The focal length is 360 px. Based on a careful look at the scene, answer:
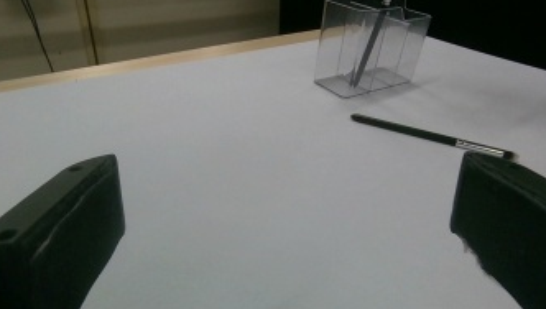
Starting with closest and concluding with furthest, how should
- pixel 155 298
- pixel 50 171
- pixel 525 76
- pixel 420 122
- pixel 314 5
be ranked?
pixel 155 298
pixel 50 171
pixel 420 122
pixel 525 76
pixel 314 5

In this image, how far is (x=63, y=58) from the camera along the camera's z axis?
4.400 ft

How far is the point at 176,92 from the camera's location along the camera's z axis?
0.396 metres

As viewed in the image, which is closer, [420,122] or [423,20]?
[420,122]

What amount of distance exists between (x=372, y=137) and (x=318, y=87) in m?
0.115

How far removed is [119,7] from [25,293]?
156.7 centimetres

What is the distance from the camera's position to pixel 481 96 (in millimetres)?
455

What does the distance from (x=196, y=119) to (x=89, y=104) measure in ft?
0.378

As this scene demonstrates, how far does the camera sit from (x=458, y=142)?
0.349 meters

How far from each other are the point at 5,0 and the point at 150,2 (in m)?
0.510

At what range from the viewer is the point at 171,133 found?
1.070ft

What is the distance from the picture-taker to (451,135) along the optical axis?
1.202 ft

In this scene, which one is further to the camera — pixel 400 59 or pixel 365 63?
pixel 400 59

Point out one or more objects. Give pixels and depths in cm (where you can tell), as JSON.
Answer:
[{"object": "dark pencil-like brush", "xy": [430, 135], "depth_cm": 35.5}, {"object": "silver-handled brush", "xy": [379, 17], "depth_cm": 37.9}, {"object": "clear plastic organiser", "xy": [372, 55]}]

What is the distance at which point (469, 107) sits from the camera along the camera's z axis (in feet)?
1.397

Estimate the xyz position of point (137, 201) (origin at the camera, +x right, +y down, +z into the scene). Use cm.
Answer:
(-9.7, 3.3, 24.9)

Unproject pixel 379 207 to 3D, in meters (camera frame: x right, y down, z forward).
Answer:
(0.077, 0.039, 0.266)

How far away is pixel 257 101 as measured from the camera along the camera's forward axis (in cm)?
39.6
